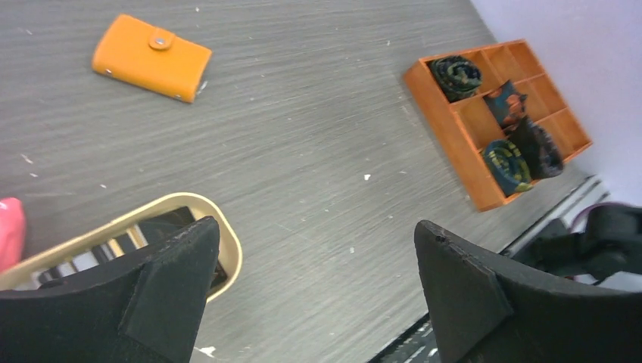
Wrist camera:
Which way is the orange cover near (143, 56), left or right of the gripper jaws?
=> Left
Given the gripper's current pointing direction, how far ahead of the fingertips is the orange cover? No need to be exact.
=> 248 millimetres
